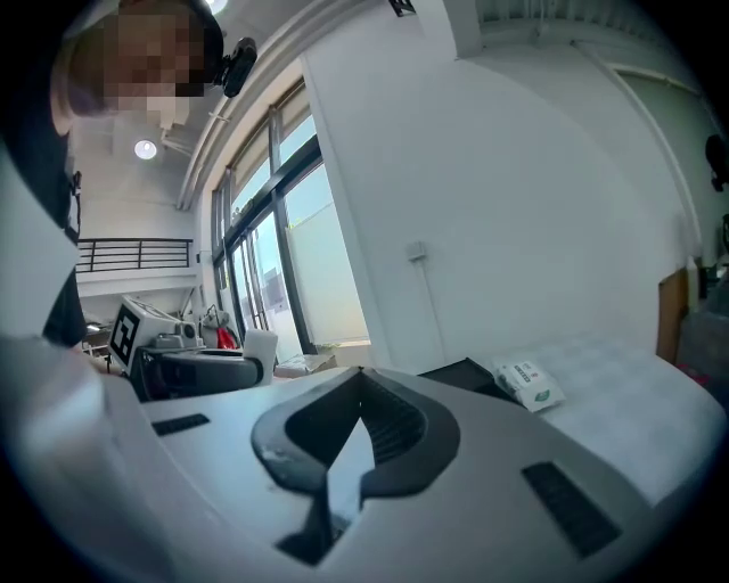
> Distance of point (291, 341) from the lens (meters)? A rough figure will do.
~1.8 m.
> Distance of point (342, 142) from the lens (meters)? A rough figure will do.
~1.0 m.
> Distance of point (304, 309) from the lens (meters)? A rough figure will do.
~1.7 m.
